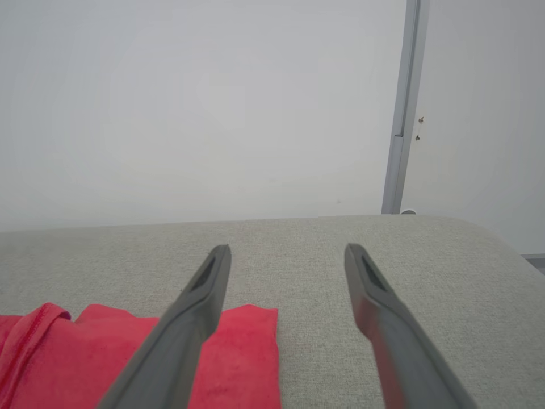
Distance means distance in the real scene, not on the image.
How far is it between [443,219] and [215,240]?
357mm

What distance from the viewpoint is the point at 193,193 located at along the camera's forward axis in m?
0.63

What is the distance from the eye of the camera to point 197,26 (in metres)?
0.47

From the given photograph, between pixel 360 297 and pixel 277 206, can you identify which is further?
pixel 277 206

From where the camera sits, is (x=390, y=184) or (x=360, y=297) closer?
(x=360, y=297)

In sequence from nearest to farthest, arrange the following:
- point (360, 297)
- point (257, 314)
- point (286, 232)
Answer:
1. point (360, 297)
2. point (257, 314)
3. point (286, 232)

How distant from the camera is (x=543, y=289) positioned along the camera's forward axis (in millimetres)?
290

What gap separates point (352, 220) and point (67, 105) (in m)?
0.57

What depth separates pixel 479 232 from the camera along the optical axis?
40.0cm

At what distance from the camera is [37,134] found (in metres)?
0.56

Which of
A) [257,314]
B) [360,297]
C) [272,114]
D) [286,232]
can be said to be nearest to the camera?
[360,297]

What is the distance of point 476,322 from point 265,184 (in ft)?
1.47

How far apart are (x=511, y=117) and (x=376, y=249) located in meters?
0.52

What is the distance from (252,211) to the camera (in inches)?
25.72

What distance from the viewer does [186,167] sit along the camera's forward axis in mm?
603

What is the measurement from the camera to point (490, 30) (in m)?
0.52

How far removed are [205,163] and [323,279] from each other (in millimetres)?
385

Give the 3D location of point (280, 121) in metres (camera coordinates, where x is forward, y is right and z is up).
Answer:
(0.558, 0.016, 0.166)

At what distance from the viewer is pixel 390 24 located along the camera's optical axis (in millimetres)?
477

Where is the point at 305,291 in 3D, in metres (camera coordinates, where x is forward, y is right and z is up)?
(0.302, 0.036, -0.093)

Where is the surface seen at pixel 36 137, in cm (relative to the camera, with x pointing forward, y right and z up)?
(56.9, -48.0, 13.5)

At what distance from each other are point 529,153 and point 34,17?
104.2 cm

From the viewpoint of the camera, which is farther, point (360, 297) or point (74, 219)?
point (74, 219)
